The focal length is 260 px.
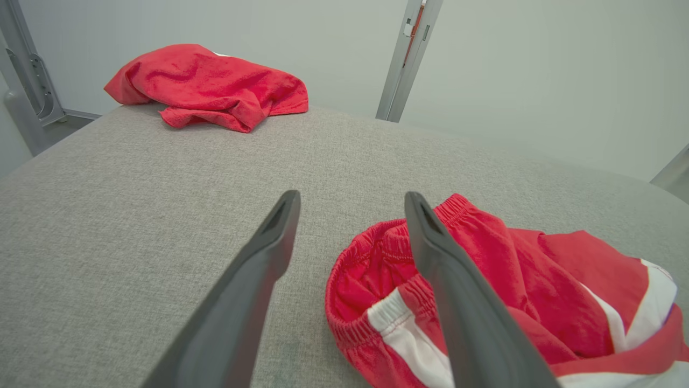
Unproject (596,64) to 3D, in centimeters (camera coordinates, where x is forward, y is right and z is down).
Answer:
(66.3, 66.1, -31.9)

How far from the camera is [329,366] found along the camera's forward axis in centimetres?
15.5

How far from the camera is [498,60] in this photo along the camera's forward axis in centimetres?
66.9

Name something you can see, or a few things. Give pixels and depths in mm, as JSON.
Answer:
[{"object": "shorts", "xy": [538, 286], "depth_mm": 182}]

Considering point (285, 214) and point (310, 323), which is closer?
point (285, 214)

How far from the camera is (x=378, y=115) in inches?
30.33

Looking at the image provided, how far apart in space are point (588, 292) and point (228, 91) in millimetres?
416

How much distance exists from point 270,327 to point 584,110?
985 millimetres

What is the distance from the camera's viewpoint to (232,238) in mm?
203

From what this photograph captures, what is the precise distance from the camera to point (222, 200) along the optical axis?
0.753 ft

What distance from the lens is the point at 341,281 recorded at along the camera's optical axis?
0.17 m

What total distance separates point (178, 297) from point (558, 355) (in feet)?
0.75

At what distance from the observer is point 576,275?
197 mm

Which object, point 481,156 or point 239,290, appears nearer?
point 239,290

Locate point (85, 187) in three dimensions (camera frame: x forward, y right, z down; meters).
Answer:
(0.217, -0.221, 0.002)

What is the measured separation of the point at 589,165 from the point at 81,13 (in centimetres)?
152.8

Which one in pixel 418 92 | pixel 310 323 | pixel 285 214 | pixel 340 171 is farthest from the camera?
pixel 418 92

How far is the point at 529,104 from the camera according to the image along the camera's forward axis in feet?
2.40
